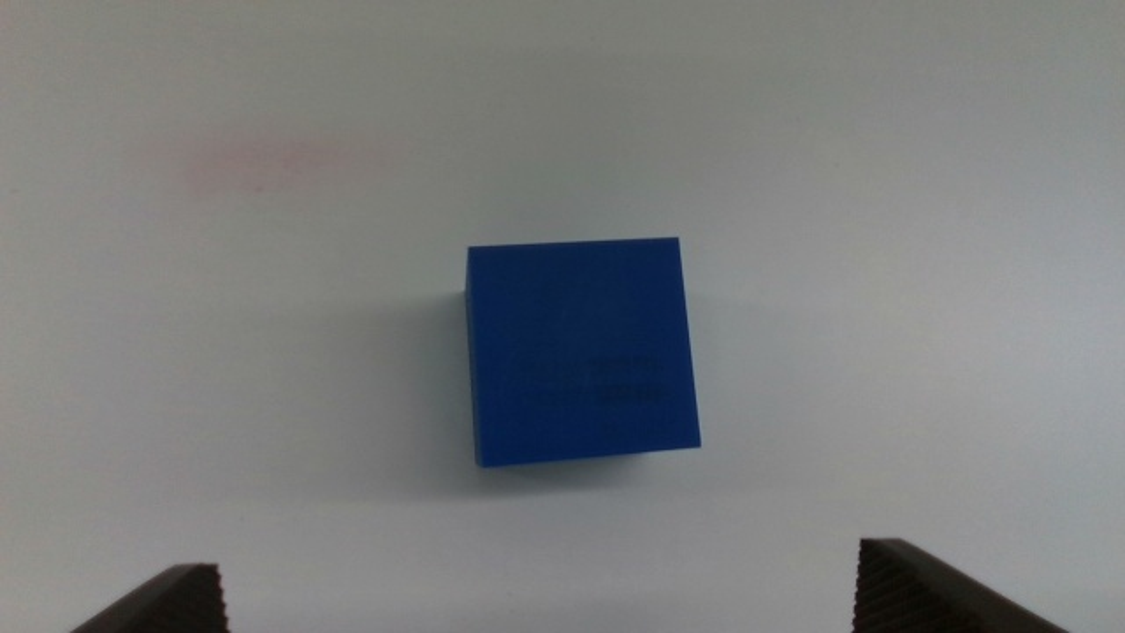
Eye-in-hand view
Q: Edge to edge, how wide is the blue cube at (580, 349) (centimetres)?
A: Close to 5.1cm.
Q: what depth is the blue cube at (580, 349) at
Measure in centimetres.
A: About 18.7cm from the camera.
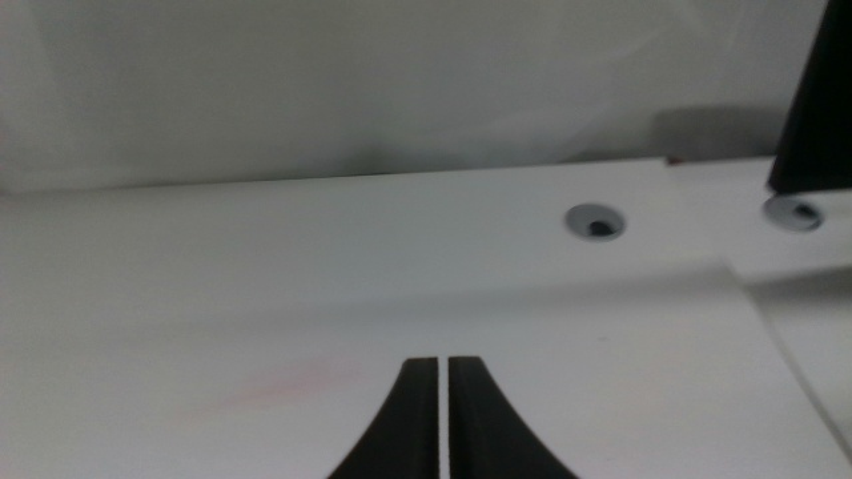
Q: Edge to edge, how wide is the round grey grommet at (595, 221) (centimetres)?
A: Close to 5.6cm.
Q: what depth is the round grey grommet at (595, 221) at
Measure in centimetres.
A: About 57.2cm from the camera.
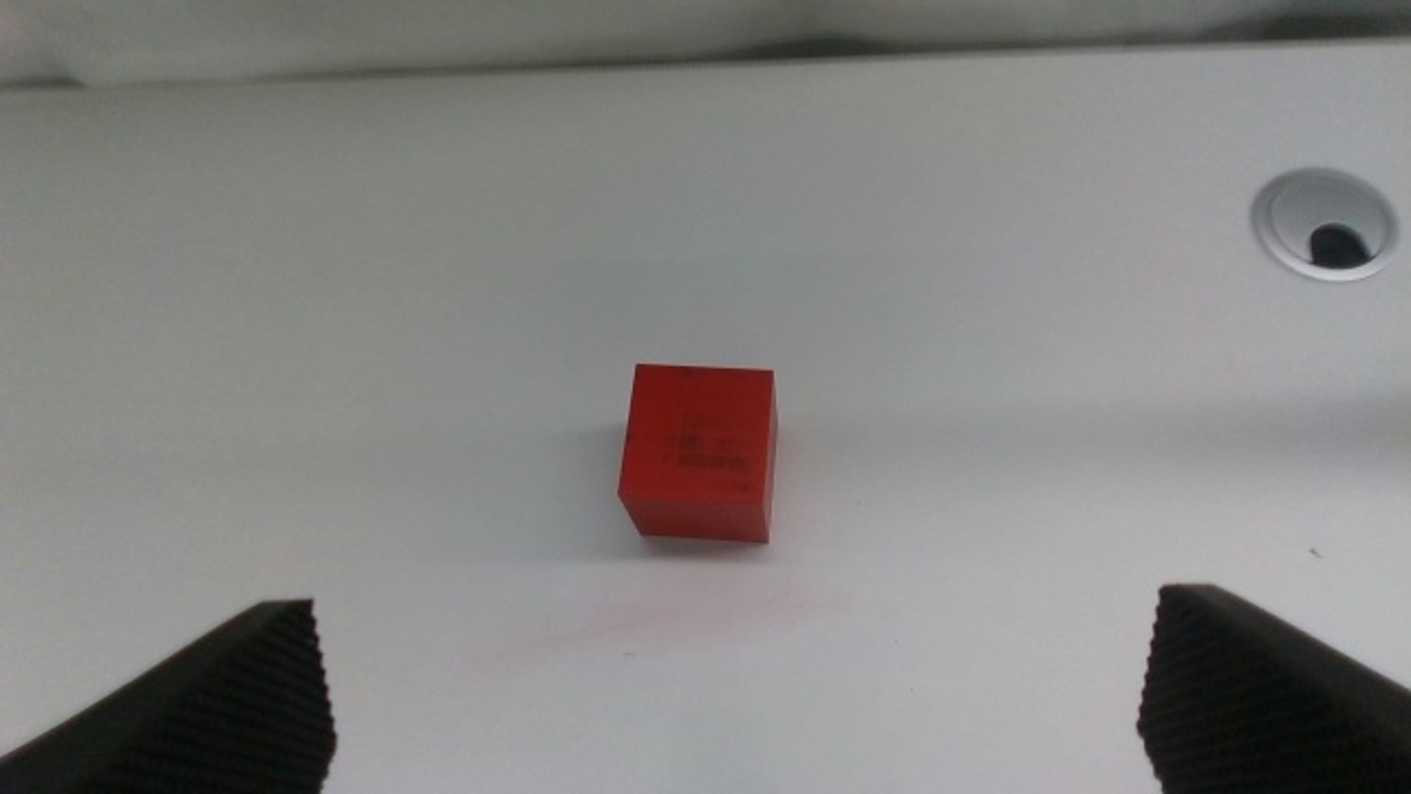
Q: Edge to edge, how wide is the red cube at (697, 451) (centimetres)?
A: Close to 5.2cm.
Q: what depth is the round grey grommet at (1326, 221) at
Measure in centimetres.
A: About 42.0cm from the camera.
